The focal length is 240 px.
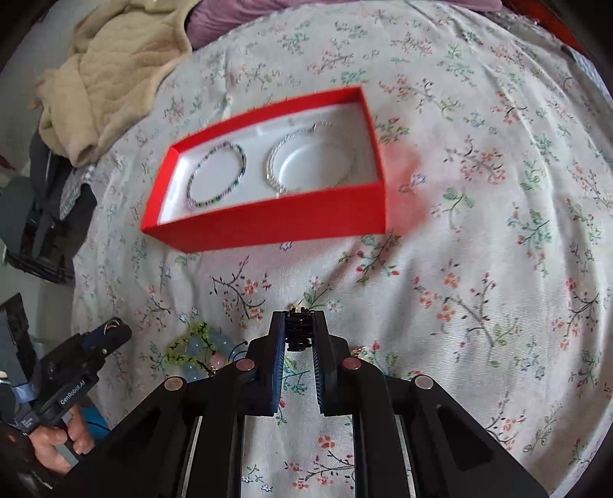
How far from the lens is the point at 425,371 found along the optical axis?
115 millimetres

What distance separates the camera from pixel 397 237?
14.3 cm

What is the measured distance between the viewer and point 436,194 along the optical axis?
0.456ft

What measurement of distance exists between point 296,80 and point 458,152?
7.92 inches

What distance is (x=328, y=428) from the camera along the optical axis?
124 mm

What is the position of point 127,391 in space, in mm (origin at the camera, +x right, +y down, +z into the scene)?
(-199, 152, 184)

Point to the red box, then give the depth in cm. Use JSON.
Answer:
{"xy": [268, 226], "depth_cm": 14.8}

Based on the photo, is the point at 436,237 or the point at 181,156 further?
the point at 181,156

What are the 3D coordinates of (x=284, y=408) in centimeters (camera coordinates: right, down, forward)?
(-1.1, 10.2, 13.8)

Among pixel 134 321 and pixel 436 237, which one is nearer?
pixel 436 237

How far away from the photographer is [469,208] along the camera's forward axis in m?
0.127

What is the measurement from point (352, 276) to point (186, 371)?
0.521 feet

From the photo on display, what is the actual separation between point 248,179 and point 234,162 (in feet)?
0.083

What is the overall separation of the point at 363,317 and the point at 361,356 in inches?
0.95

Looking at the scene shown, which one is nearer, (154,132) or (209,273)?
(209,273)

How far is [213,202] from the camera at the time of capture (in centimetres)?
16.4

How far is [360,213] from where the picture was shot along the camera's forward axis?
12.7 centimetres

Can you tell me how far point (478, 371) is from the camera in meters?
0.101
